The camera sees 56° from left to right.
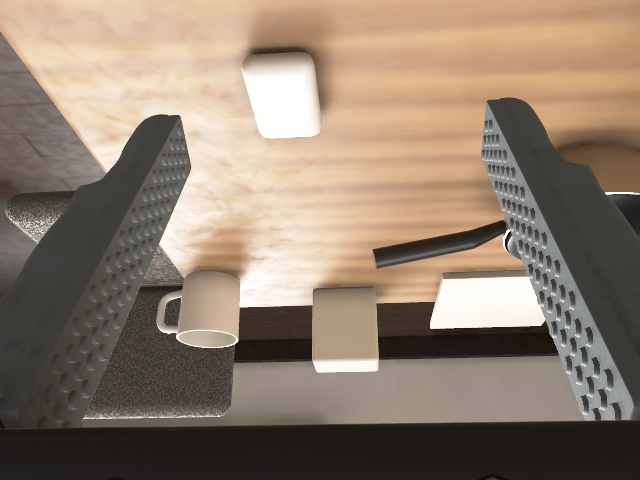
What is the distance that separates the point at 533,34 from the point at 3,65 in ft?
5.018

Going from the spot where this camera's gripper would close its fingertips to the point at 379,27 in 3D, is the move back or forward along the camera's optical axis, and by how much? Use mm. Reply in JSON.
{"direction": "forward", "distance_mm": 303}

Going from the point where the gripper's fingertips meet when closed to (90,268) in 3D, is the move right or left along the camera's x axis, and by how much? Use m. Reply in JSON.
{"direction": "left", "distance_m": 0.044}

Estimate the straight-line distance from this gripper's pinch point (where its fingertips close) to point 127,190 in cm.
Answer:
6.0

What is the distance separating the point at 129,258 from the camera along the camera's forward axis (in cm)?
12.2

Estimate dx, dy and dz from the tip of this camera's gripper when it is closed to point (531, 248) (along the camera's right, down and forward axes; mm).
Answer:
(38, 30, -47)

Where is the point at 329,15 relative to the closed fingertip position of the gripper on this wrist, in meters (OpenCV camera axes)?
(0.004, -0.141, 0.292)

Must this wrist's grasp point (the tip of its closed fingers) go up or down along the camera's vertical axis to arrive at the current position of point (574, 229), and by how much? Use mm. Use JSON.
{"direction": "down", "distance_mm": 27}

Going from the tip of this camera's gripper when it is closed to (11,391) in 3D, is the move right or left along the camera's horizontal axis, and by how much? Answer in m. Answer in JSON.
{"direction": "left", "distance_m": 0.047}

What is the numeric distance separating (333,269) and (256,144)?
1.080ft

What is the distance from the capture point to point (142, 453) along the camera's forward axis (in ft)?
0.205

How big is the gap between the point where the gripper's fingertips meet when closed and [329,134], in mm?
434

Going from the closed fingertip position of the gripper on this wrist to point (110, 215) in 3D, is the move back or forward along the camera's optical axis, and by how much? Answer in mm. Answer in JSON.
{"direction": "back", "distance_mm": 43}

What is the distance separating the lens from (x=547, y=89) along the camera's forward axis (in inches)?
21.02

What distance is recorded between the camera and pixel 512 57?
498 millimetres

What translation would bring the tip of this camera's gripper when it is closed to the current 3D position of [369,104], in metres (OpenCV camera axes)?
(0.042, -0.095, 0.386)

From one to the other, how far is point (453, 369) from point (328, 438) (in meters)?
3.806

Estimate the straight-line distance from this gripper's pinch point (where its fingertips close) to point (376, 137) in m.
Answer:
0.441

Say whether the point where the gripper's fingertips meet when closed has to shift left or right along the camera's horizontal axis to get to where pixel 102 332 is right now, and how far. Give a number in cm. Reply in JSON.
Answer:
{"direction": "left", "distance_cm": 4.3}

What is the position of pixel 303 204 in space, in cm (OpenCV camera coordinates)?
(-2.0, -4.2, 71.9)
